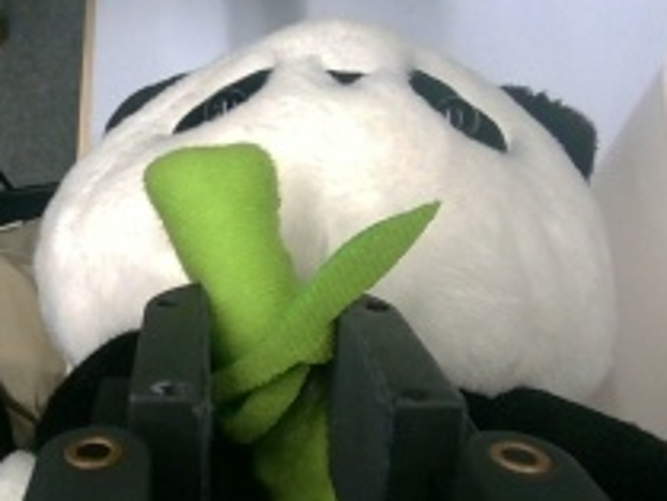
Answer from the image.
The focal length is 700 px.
Relative to the camera, point [378, 205] sits at a depth of 134 millimetres.
Relative to the camera, point [339, 403] sits at a depth of 95 millimetres.
Relative to the camera, point [43, 84] sits at a depth of 1175 millimetres.
Relative to the camera, point [103, 59] sits at a depth of 374 millimetres.
